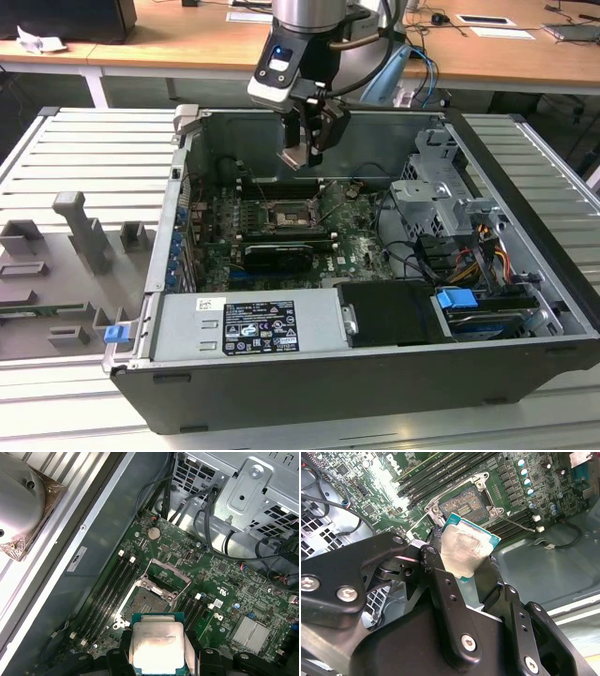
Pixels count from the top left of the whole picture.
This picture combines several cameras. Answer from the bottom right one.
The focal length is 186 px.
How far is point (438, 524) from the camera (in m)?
0.279
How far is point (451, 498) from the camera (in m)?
0.262
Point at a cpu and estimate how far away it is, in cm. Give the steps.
Location: (465, 550)
Edge pixels: (441, 537), (483, 560)
Size in pixels = sqrt((483 - 441)^2 + (560 - 537)^2) = 48 px
Real size: about 3.8 cm
Depth = focal length * real size / size in pixels = 186 * 3.8 / 48 = 14.7 cm
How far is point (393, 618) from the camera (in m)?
0.332
